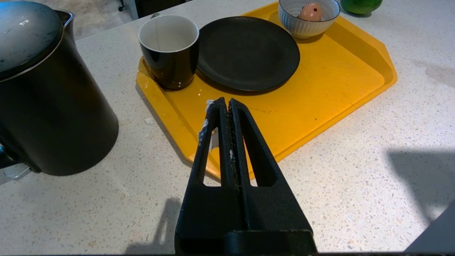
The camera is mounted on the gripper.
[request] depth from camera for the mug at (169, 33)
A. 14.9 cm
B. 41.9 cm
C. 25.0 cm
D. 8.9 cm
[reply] B. 41.9 cm
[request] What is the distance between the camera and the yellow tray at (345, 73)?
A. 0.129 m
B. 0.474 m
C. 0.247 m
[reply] B. 0.474 m
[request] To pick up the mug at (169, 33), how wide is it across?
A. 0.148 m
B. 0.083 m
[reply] B. 0.083 m
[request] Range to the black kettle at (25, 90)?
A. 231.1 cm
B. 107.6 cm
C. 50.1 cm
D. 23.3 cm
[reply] D. 23.3 cm
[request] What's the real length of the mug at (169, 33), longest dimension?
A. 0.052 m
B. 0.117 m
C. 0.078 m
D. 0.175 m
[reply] B. 0.117 m
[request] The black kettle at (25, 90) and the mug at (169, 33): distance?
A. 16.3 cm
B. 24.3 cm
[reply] B. 24.3 cm
